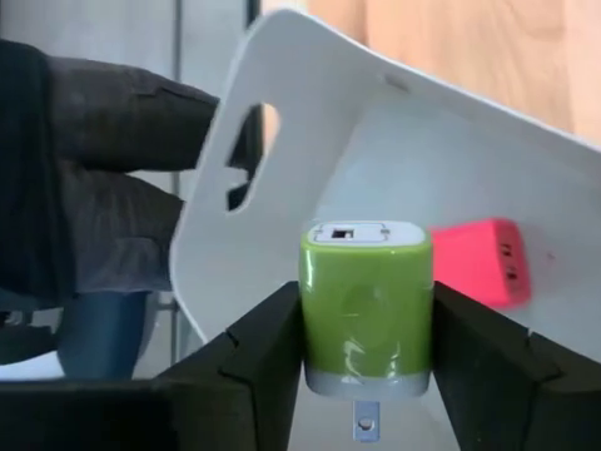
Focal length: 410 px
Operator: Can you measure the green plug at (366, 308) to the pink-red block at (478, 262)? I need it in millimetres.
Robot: 71 millimetres.
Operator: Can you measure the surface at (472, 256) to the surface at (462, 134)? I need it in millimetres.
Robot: 67 millimetres.
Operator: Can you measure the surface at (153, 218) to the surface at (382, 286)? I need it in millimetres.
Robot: 593 millimetres.
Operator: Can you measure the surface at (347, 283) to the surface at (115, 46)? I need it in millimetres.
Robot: 2580 millimetres.
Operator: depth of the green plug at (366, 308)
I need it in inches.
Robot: 3 inches.
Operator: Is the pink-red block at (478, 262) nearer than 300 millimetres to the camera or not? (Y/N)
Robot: Y.
